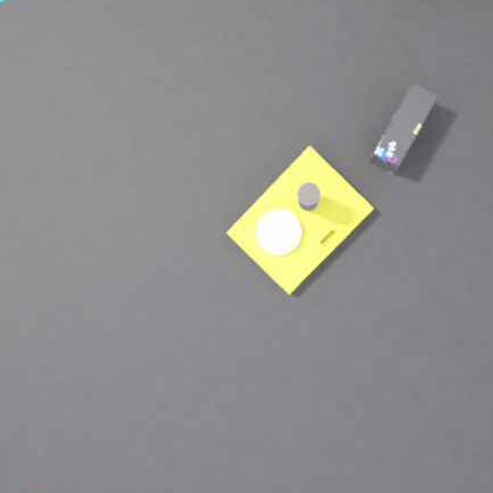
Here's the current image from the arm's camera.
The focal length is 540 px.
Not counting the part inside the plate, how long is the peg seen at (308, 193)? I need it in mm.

56mm

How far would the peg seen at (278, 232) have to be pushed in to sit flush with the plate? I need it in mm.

8mm

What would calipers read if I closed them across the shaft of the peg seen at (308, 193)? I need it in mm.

19mm

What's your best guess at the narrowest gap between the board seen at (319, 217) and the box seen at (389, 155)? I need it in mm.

29mm

